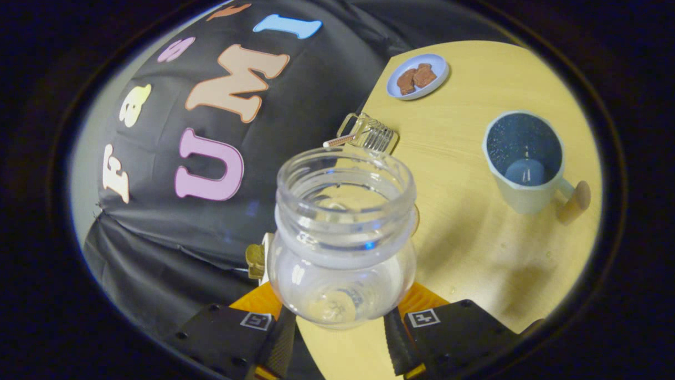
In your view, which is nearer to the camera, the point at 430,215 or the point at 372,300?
the point at 372,300

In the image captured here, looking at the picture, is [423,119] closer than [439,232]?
No

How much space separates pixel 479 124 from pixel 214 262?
1089mm

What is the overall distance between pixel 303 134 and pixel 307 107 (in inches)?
4.71

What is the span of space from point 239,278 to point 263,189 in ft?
1.735

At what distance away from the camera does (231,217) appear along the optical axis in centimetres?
64.4

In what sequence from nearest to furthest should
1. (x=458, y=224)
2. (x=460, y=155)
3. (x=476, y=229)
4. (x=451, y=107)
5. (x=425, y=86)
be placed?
1. (x=476, y=229)
2. (x=458, y=224)
3. (x=460, y=155)
4. (x=451, y=107)
5. (x=425, y=86)

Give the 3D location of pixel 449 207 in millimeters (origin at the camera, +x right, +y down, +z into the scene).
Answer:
(160, 26, 225)

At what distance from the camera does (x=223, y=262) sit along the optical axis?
697mm

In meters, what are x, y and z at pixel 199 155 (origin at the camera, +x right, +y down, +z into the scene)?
(-0.502, -0.152, 0.511)

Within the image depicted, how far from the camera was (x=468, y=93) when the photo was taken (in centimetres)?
22.1

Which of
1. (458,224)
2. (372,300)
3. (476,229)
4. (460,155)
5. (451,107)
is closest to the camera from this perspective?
(372,300)

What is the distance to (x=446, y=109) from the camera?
26.6cm

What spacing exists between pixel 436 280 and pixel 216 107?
30.93 inches

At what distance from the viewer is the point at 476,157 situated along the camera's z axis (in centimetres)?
20.3

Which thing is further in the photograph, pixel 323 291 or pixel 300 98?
pixel 300 98

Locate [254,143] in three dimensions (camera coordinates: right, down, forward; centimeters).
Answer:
(-29.1, -19.2, 57.4)

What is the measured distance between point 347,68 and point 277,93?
0.942 ft

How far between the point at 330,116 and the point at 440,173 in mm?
496

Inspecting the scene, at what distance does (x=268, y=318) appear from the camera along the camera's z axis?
63 millimetres

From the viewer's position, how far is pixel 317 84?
1.811 feet

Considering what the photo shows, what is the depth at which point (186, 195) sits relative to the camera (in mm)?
543

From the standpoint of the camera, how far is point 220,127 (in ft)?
1.650
